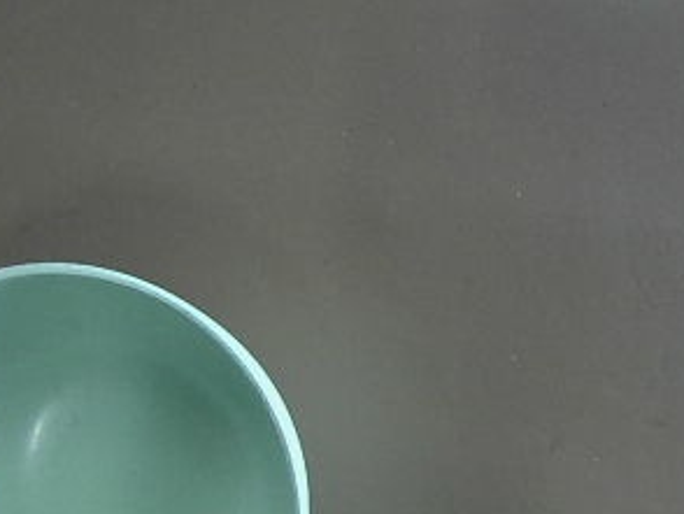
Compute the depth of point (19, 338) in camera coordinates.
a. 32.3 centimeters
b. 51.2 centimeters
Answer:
a
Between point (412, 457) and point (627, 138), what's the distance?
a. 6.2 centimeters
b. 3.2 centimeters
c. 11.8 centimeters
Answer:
c
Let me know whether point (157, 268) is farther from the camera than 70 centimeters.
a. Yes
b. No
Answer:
b
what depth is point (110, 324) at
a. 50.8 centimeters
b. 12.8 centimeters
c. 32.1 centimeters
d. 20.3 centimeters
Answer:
c
